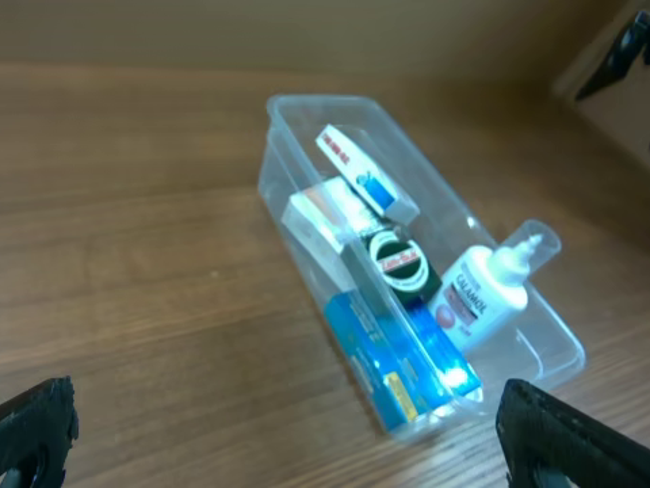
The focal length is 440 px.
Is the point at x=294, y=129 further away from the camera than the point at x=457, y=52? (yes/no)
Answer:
no
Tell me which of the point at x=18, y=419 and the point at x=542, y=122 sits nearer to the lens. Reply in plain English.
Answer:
The point at x=18, y=419 sits closer.
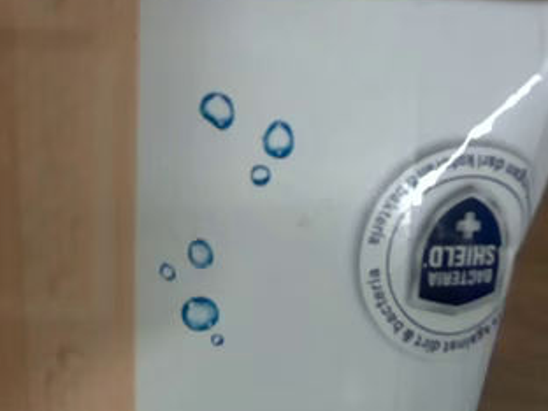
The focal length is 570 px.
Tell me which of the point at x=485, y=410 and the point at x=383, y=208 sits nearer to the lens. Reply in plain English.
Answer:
The point at x=383, y=208 sits closer.
